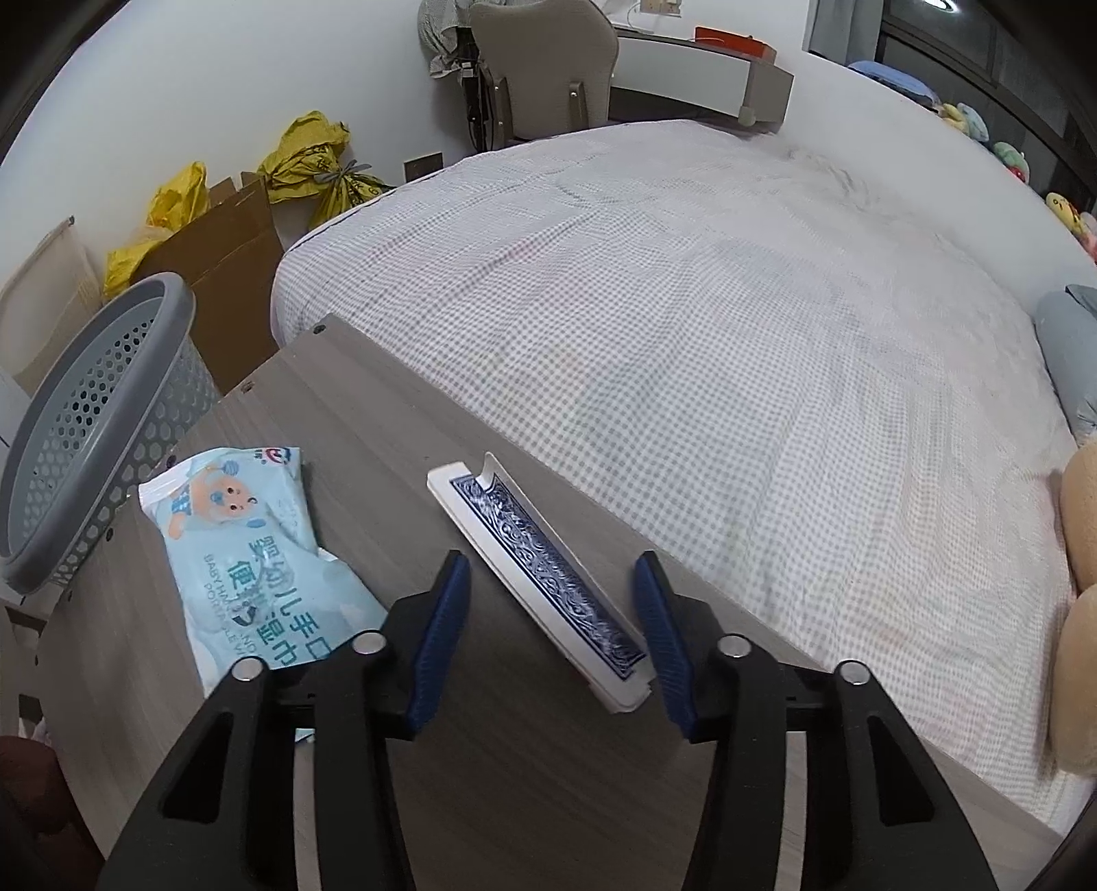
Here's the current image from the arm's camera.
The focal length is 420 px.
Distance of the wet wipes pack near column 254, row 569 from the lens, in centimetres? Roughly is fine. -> 9 cm
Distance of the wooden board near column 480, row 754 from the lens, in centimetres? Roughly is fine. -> 10 cm
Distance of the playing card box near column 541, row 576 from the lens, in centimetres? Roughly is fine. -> 12 cm
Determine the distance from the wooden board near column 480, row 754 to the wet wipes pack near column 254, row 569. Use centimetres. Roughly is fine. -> 8 cm
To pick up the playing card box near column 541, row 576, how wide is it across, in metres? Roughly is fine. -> 0.02 m
